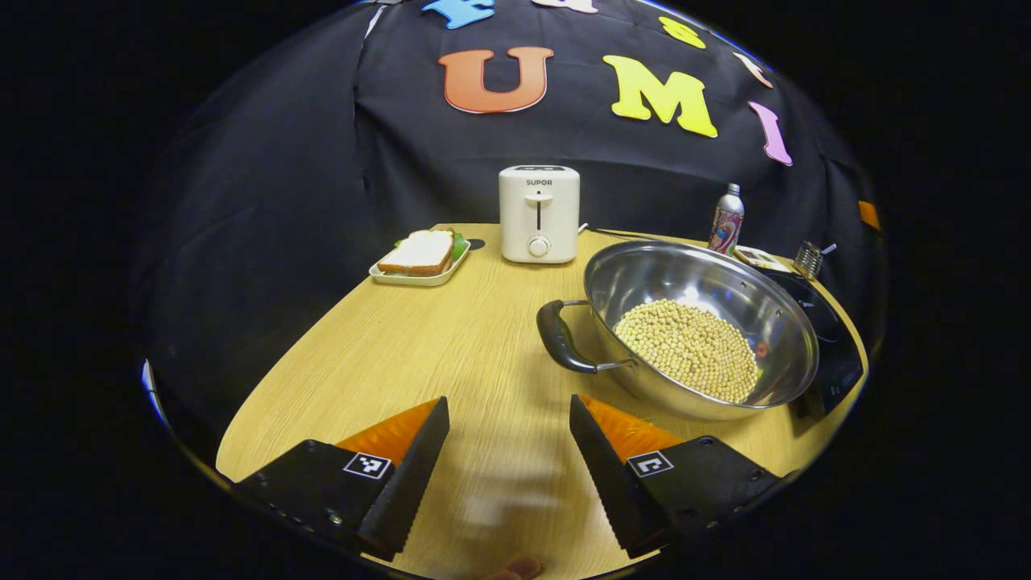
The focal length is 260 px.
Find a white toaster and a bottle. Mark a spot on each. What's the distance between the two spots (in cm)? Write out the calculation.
White toaster: at (538, 188), depth ≈ 30.0 cm
Bottle: at (728, 224), depth ≈ 33.7 cm
Offset in the image plane ≈ 36.6 cm
Depth offset = 33.7 - 30.0 = 3.7 cm
Straight-line distance = √(offset in the image plane² + depth offset²) = √(36.6² + 3.7²) = 36.8 cm
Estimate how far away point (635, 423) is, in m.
0.103
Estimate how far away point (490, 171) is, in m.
0.525
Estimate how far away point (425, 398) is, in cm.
18.0
